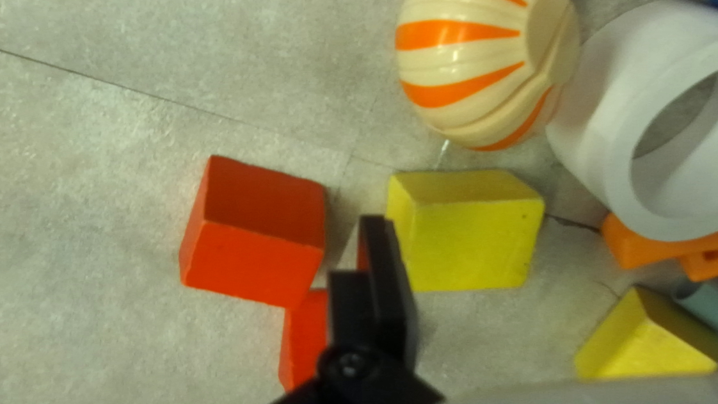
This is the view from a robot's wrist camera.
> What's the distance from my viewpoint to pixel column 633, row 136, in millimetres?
roughly 198 millimetres
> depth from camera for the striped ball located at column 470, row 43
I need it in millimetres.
roughly 170 millimetres
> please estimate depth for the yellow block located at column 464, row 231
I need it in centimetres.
roughly 21.1 centimetres
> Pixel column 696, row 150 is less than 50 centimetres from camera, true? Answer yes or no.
yes
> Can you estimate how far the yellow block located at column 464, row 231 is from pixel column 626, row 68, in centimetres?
roughly 6.4 centimetres
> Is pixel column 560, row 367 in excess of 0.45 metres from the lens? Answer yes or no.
no
